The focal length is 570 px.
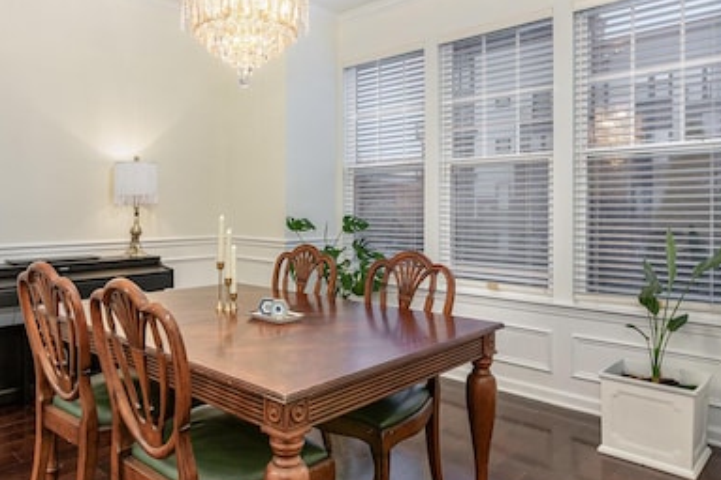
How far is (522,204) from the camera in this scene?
405 centimetres

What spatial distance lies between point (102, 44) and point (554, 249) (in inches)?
140

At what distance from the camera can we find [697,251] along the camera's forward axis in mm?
3388

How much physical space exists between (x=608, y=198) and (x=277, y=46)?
2.29 m

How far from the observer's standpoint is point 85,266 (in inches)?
143

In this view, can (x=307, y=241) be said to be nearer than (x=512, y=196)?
No

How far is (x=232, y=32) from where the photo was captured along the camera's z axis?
2.42m

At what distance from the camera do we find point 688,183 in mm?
3412

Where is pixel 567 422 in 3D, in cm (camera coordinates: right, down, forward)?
(122, 108, 363)

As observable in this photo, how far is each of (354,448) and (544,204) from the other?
202 centimetres

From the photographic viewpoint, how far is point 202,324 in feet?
7.36

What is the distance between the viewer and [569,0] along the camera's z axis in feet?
12.3

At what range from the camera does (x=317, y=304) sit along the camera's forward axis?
283 centimetres

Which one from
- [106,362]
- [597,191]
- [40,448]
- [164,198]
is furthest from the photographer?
[164,198]

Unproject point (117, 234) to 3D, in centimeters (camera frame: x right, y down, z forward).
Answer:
(-189, -5, 425)

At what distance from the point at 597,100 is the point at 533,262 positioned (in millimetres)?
1112

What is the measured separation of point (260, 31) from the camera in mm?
2449

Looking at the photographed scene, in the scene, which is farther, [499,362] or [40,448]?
[499,362]

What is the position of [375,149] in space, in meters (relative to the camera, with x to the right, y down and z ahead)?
(0.11, -0.78, 4.85)

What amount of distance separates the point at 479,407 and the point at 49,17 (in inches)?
147

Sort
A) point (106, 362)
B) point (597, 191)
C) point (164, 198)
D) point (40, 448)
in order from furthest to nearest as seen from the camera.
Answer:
point (164, 198), point (597, 191), point (40, 448), point (106, 362)

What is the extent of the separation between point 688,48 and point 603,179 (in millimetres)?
845

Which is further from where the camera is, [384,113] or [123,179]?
[384,113]
